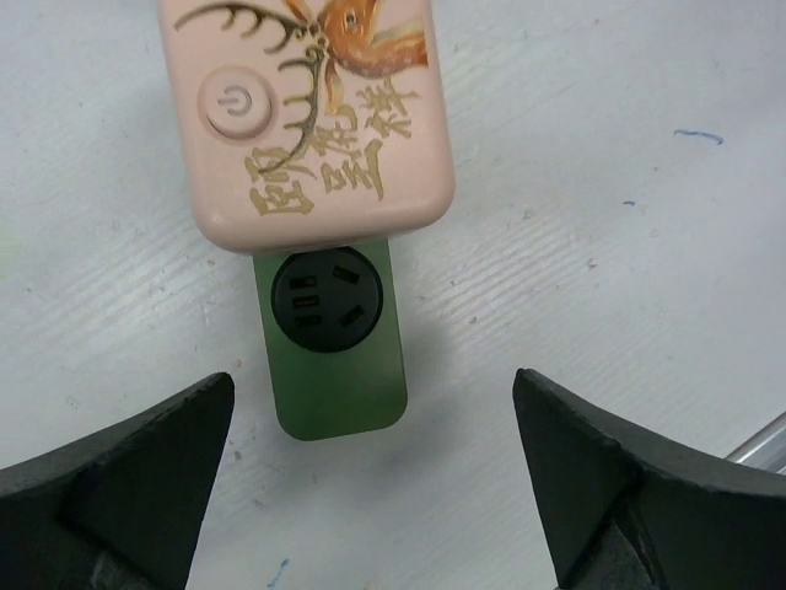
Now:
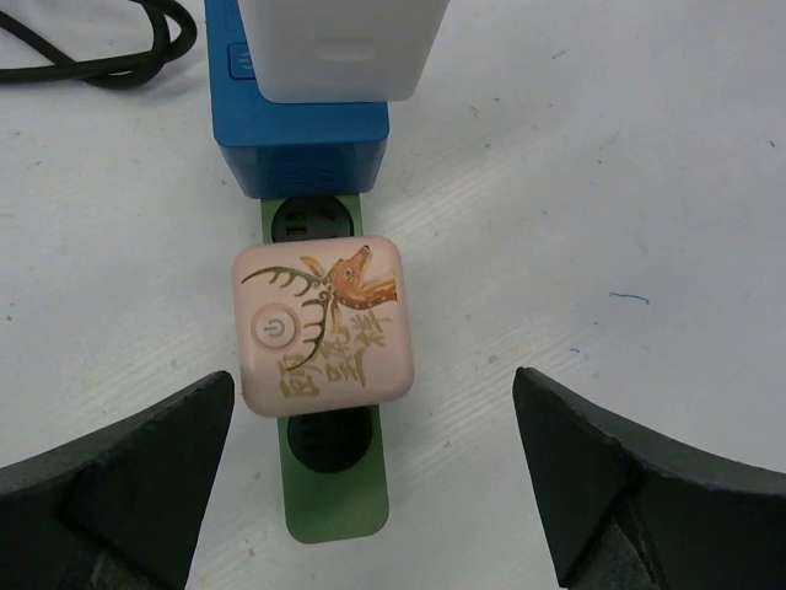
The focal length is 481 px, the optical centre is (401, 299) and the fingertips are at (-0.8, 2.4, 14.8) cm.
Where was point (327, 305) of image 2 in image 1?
[318, 68]
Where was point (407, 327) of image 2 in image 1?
[443, 113]
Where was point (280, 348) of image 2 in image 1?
[248, 137]
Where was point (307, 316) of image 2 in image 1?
[288, 86]
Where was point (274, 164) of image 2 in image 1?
out of view
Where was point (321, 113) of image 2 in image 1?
out of view
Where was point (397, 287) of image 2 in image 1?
[427, 44]
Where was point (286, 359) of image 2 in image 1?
[258, 155]
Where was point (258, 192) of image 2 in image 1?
out of view
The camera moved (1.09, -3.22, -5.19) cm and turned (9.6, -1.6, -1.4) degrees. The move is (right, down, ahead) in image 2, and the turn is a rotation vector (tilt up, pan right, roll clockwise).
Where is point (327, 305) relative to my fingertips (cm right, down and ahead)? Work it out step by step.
Match in image 1: (318, 68)
Lens distortion: small
Without the rotation = (318, 68) rotated by (-9.6, 1.6, 1.4) degrees = (341, 160)
Parallax in y = 160 - 305 = -145 px
Pixels from centre = 160 - 299 = -139 px
Depth = (focal length × move down - pixels from centre × move ahead) / parallax = (481 × (-3.22) - (-139) × (-5.19)) / (-145) = (-1548.82 - 721.41) / (-145) = -2270.23 / (-145) = 15.7 cm
Right of the camera = (x - centre x) × depth / focal length = (327 - 401) × 15.7 / 481 = -2.4 cm
Down from the camera = (y - centre y) × depth / focal length = (305 - 299) × 15.7 / 481 = 0.2 cm
Offset = (right, down, depth) - fingertips = (-2.4, 0.2, 15.7) - (-0.8, 2.4, 14.8) = (-1.6, -2.2, 0.9) cm
Would closing now pinch that exact spot? no
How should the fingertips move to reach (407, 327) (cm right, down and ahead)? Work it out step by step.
Match in image 1: (443, 113)
Lens distortion: small
Without the rotation = (443, 113) rotated by (-9.6, 1.6, 1.4) degrees = (458, 202)
Parallax in y = 202 - 327 = -125 px
Pixels from centre = 202 - 299 = -97 px
Depth = (focal length × move down - pixels from centre × move ahead) / parallax = (481 × (-3.22) - (-97) × (-5.19)) / (-125) = (-1548.82 - 503.43) / (-125) = -2052.25 / (-125) = 16.4 cm
Right of the camera = (x - centre x) × depth / focal length = (407 - 401) × 16.4 / 481 = 0.2 cm
Down from the camera = (y - centre y) × depth / focal length = (327 - 299) × 16.4 / 481 = 1.0 cm
Offset = (right, down, depth) - fingertips = (0.2, 1.0, 16.4) - (-0.8, 2.4, 14.8) = (1.0, -1.4, 1.6) cm
Would closing now pinch that exact spot? no
